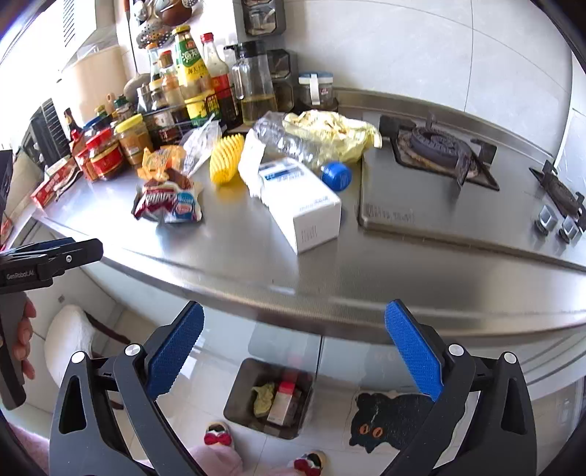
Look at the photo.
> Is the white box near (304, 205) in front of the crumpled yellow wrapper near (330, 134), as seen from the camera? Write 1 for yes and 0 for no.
1
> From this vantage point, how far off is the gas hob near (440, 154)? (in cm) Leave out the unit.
27.6
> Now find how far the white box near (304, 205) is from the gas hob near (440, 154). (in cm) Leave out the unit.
26.3
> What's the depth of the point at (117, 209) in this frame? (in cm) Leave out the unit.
29.2
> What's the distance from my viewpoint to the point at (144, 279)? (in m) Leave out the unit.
0.212
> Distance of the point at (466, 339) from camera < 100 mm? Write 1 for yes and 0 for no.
0
